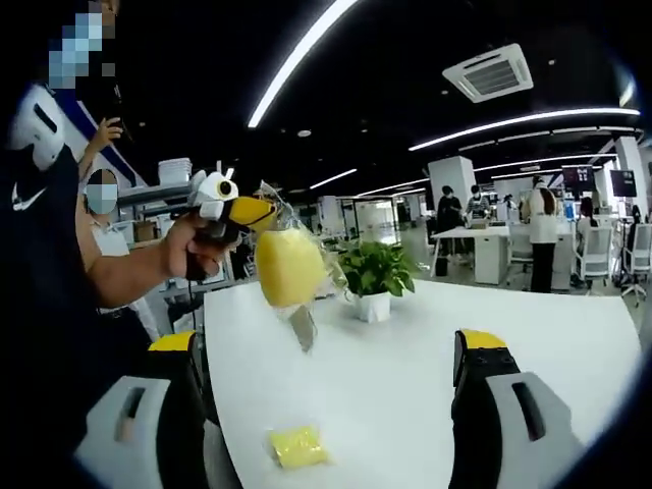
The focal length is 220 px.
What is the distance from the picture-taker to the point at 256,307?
1.146 meters

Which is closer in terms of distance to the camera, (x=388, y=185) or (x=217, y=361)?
(x=217, y=361)

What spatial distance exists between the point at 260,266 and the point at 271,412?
434 millimetres

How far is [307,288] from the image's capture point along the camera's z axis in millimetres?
180

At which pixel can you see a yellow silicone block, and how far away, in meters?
(289, 267), 0.178 meters

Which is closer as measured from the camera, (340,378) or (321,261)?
(321,261)

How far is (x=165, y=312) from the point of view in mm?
1129

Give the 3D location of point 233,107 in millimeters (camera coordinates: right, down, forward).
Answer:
(-1202, -1702, 2185)

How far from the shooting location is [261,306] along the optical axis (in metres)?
1.162

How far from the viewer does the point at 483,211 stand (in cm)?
335.0

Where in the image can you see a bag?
[296, 446]

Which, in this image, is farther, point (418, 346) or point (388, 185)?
point (388, 185)

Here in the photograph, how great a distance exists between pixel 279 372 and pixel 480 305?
0.813m

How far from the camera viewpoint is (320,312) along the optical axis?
3.245ft

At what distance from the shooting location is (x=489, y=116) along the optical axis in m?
2.417

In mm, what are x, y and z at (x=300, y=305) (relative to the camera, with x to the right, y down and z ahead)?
(-24, 58, 182)

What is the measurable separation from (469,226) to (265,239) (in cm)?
415.8

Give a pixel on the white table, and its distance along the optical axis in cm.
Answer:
(408,350), 56.5 cm

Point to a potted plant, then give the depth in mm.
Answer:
(374,277), 718 mm

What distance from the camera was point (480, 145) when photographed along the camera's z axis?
12.717 feet

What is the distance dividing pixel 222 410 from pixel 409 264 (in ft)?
2.543
